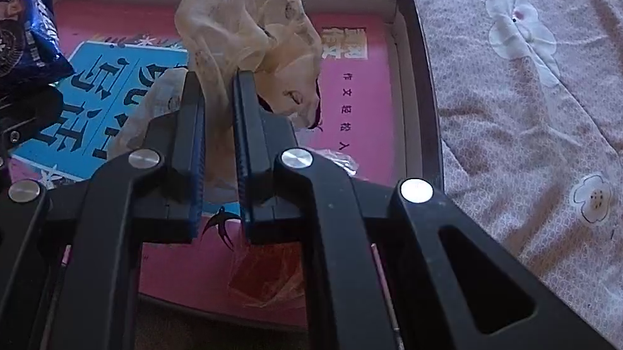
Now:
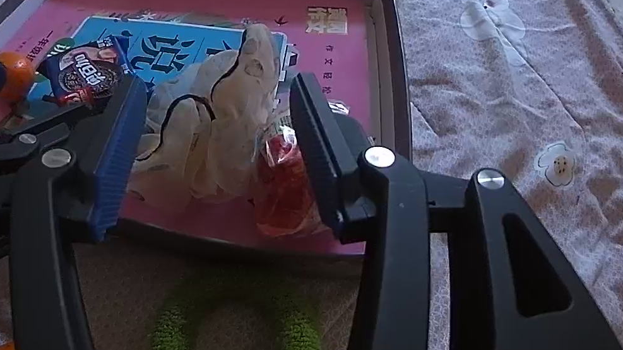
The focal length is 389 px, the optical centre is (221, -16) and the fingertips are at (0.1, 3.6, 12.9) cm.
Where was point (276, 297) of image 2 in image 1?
out of view
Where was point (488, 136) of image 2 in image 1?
[522, 171]
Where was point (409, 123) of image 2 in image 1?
[441, 163]
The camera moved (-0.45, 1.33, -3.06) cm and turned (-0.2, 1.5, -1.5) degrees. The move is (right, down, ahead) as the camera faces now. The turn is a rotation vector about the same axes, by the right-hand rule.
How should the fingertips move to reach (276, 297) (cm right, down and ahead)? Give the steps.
In image 1: out of view, so can't triangulate
Depth ≈ 11.4 cm
Right of the camera ≈ 2.2 cm
Down from the camera ≈ 12.3 cm
From the fingertips = (right, down, depth) - fingertips = (2.2, 12.3, 11.4) - (0.1, 3.6, 12.9) = (2.1, 8.7, -1.5) cm
Between the fingers? no
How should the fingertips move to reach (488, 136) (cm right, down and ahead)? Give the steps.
In image 1: (522, 171)
Lens distortion: too large to triangulate
Depth ≈ 17.7 cm
Right of the camera ≈ 15.8 cm
Down from the camera ≈ 9.0 cm
From the fingertips = (right, down, depth) - fingertips = (15.8, 9.0, 17.7) - (0.1, 3.6, 12.9) = (15.7, 5.4, 4.8) cm
Between the fingers? no
